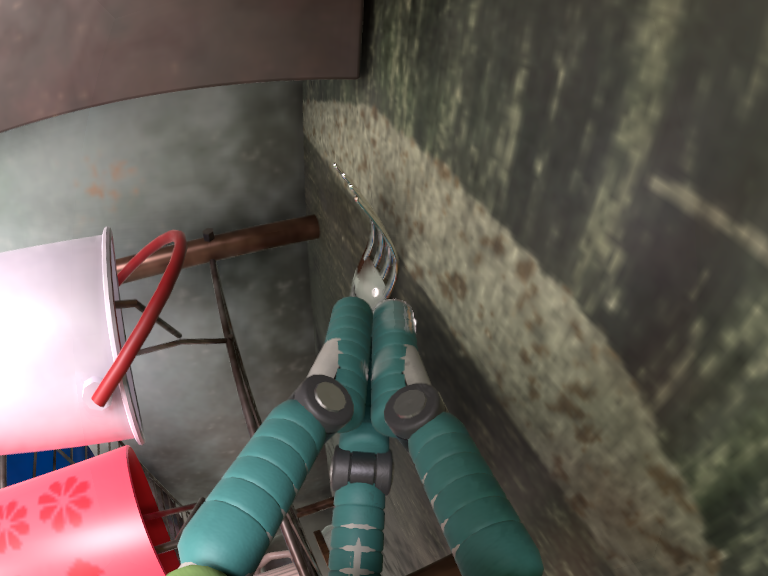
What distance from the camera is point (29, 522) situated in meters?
0.069

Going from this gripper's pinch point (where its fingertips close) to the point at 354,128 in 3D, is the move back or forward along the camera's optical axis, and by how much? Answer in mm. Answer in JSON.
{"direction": "forward", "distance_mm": 26}

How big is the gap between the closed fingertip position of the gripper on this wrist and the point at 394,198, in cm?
5.0

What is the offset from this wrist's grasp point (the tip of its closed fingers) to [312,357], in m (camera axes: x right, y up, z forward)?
(-0.062, -0.047, 0.232)

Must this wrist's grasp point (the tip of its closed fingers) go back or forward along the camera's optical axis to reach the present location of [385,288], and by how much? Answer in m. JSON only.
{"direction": "forward", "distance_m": 0.027}

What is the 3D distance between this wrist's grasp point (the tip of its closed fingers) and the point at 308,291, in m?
0.190

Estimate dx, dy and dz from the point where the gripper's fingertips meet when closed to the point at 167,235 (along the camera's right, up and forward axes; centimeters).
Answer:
(-8.3, 3.8, 1.4)

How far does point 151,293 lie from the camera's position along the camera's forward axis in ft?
0.806

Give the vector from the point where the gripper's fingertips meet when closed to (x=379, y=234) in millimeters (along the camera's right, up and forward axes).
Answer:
(3, 38, 21)

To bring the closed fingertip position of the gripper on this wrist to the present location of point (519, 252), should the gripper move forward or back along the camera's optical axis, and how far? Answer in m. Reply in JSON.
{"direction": "back", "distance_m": 0.043}

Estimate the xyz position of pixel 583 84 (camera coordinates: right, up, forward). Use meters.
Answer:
(0.035, 0.035, 0.057)

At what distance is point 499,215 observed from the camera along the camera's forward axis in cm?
8.9

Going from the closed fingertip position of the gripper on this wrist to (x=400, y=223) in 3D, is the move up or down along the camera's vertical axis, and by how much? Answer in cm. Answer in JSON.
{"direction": "up", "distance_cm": 4.0}

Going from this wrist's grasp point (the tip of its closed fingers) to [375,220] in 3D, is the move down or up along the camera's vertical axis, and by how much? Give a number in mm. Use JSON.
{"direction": "up", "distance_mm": 38}

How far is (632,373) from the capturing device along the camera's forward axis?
6.2 cm

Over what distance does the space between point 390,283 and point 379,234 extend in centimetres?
1.9

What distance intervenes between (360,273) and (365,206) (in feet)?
0.186

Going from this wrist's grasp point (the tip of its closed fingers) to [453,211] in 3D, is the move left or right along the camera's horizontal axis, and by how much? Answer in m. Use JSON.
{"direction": "right", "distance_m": 0.023}

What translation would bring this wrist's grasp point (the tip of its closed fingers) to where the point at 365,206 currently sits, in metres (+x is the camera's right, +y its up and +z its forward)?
(-0.001, 0.042, -0.011)
